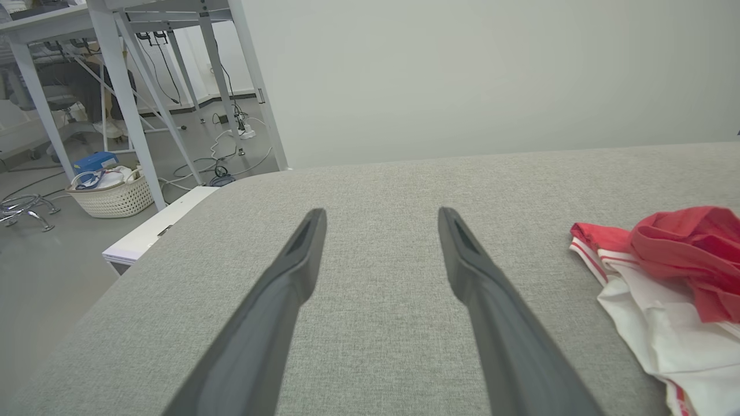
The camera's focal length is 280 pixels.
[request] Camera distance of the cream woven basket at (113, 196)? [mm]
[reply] 1161
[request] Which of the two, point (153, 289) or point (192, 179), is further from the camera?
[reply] point (192, 179)
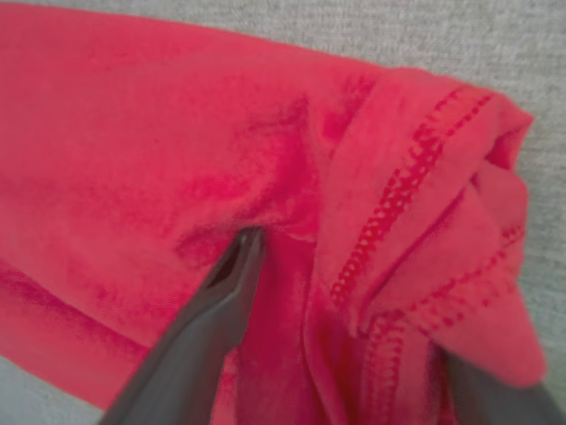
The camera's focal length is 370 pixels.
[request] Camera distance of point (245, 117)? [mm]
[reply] 101
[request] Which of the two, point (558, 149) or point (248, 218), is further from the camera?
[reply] point (248, 218)
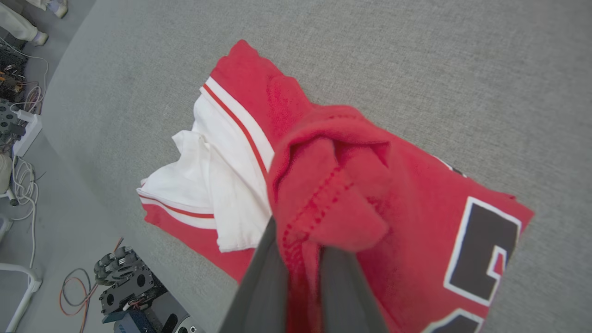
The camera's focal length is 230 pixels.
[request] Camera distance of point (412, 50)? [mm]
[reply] 169
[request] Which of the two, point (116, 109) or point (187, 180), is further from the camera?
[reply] point (116, 109)
